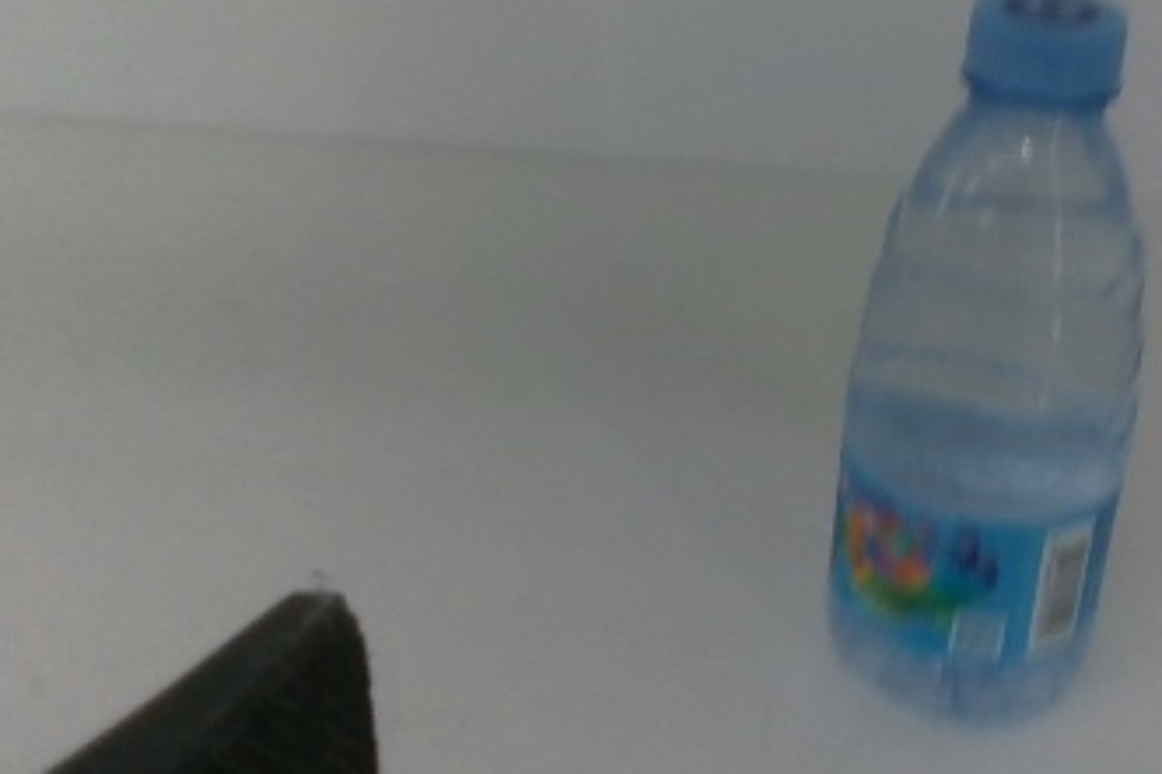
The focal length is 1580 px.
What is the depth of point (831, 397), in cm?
51.0
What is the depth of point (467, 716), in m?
0.371
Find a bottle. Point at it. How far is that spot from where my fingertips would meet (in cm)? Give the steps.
Where the fingertips would meet: at (860, 711), depth ≈ 11.9 cm
Bottle: at (1002, 415), depth ≈ 33.5 cm
Forward = object depth - fingertip depth = 33.5 - 11.9 = 21.6 cm
Right of the fingertips ≈ 4.2 cm
Down from the fingertips ≈ -0.5 cm
Distance = sqrt(forward^2 + right^2 + down^2) = sqrt(21.6^2 + 4.2^2 + (-0.5)^2) = 22.0 cm
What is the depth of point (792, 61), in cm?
63.1
